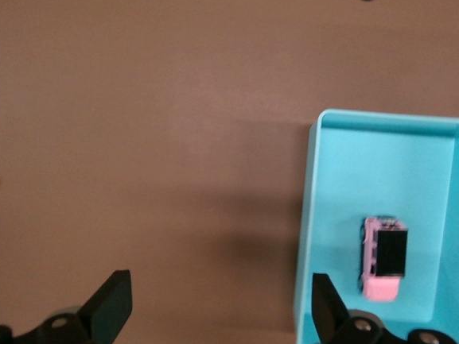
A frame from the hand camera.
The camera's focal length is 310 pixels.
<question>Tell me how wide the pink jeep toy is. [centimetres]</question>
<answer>5.8 centimetres.</answer>
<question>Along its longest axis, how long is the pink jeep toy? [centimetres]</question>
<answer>12.3 centimetres.</answer>
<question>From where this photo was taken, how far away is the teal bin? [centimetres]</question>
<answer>46.5 centimetres.</answer>
